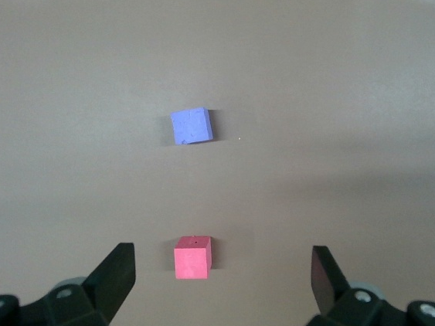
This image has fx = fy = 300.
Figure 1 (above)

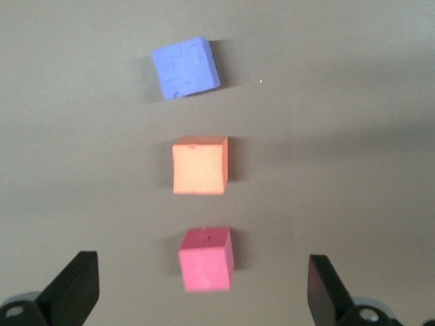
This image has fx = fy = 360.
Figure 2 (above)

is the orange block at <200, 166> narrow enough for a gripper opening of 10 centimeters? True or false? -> True.
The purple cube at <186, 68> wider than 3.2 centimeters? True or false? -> True.
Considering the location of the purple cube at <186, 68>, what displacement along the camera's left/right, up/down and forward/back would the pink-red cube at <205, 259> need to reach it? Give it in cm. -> 1.9 centimeters left, then 23.3 centimeters up, then 4.4 centimeters back.
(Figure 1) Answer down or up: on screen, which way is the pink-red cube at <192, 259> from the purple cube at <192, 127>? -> Down.
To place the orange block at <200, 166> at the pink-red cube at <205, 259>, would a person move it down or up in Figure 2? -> Down.
